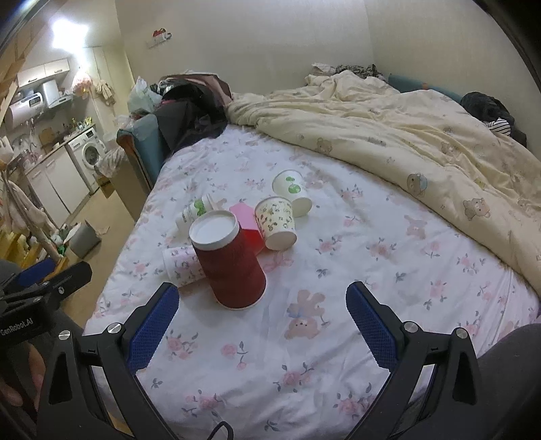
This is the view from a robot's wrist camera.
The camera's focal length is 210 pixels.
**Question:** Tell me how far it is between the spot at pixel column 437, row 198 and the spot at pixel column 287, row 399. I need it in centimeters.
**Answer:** 43.4 cm

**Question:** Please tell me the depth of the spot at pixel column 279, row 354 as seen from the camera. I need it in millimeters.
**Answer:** 216 mm

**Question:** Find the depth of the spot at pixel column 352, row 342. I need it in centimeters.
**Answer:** 20.9 cm

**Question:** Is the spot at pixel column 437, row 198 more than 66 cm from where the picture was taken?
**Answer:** no

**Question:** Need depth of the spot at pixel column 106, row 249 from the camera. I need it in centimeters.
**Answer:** 118.6 cm

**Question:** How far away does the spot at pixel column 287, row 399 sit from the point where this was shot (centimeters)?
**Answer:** 16.9 cm

